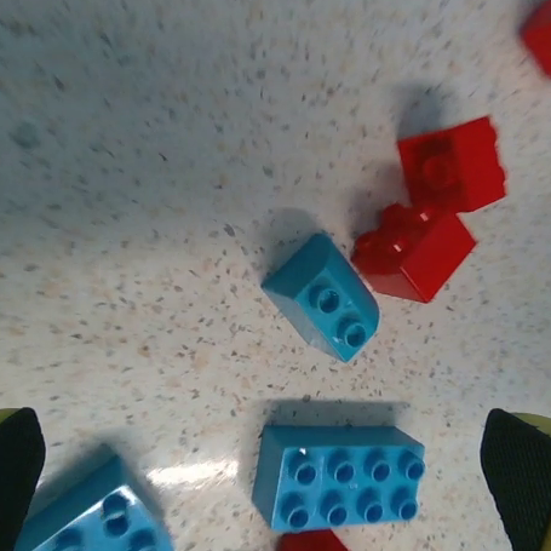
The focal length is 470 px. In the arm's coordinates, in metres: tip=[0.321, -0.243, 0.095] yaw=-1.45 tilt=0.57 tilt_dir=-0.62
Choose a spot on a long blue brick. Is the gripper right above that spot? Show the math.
Long blue brick: pixel (340, 478)
Going straight down, the gripper lands at: (172, 346)
Error right in the picture ≈ 0.056 m
Error up in the picture ≈ -0.050 m
Picture right, in the arm's axes = (cos(yaw), sin(yaw)) = (cos(-1.45), sin(-1.45)) = (0.121, -0.993)
Picture up, in the arm's axes = (-sin(yaw), cos(yaw)) = (0.993, 0.121)
Move = error right × picture right + error up × picture up = 0.056 × (0.121, -0.993) + (-0.050) × (0.993, 0.121) = (-0.043, -0.062) m
New position = tip + move = (0.321, -0.243) + (-0.043, -0.062) = (0.278, -0.305) m
Length of the move = √((-0.043)² + (-0.062)²) = 0.075 m
Lined up (within 0.02 m)? 0.075 ≥ 0.02, so no
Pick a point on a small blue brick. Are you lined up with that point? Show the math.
Small blue brick: pixel (321, 297)
Going straight down, the gripper lands at: (172, 346)
Error right in the picture ≈ 0.042 m
Error up in the picture ≈ 0.019 m
Picture right, in the arm's axes = (cos(yaw), sin(yaw)) = (cos(-1.45), sin(-1.45)) = (0.121, -0.993)
Picture up, in the arm's axes = (-sin(yaw), cos(yaw)) = (0.993, 0.121)
Move = error right × picture right + error up × picture up = 0.042 × (0.121, -0.993) + 0.019 × (0.993, 0.121) = (0.024, -0.039) m
New position = tip + move = (0.321, -0.243) + (0.024, -0.039) = (0.345, -0.282) m
Length of the move = √(0.024² + (-0.039)²) = 0.046 m
Lined up (within 0.02 m)? 0.046 ≥ 0.02, so no
